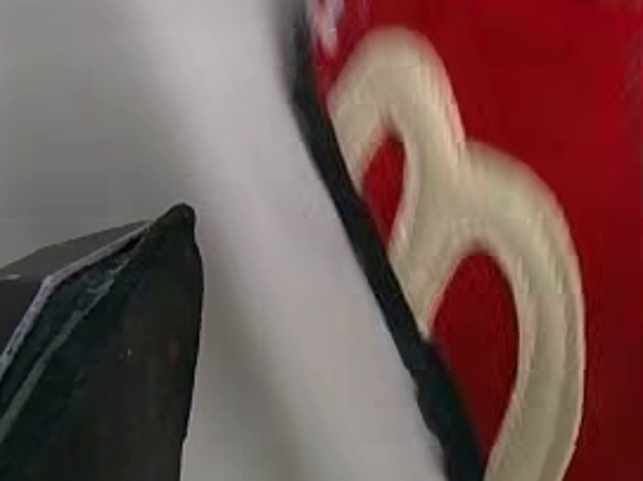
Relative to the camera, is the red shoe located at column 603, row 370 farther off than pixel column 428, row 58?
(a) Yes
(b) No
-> b
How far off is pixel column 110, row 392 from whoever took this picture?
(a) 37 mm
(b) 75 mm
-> b
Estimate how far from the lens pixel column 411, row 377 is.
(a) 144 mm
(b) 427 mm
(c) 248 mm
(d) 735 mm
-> a
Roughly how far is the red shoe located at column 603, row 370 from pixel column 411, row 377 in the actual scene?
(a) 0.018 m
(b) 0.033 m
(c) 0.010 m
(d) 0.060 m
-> b
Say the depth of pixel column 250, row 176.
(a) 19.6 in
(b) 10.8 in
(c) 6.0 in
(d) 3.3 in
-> c
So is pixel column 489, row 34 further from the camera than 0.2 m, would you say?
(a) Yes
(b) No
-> b
